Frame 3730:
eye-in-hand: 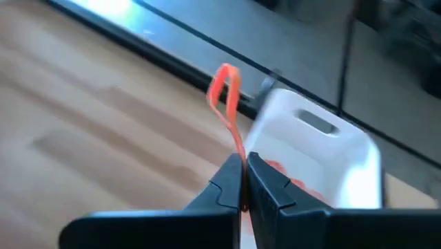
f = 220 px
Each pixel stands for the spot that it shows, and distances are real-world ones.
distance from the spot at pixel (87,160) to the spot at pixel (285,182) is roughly 23 centimeters
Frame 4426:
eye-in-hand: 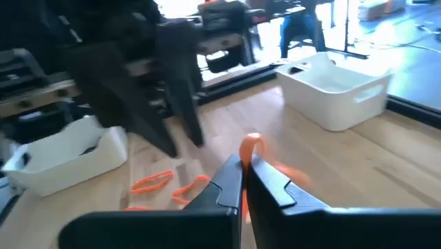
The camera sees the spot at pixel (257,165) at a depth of 9 centimeters.
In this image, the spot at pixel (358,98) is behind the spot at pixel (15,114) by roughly 25 centimeters.
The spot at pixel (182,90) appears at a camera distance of 13 centimeters.
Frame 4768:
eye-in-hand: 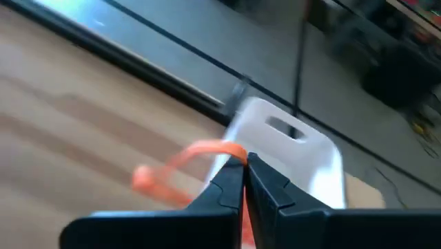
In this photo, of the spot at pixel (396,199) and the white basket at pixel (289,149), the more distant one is the spot at pixel (396,199).
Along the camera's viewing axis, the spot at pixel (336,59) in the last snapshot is 299 centimeters out.
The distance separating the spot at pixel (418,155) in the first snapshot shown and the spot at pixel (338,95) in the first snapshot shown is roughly 80 centimeters.
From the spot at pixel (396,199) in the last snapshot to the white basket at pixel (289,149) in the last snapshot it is 216 centimeters.
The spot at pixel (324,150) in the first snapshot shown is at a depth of 30 centimeters.
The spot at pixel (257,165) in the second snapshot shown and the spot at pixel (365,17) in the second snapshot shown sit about 470 centimeters from each other.
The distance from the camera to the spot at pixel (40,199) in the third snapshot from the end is 21 centimeters.
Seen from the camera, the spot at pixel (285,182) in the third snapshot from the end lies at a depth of 7 centimeters.
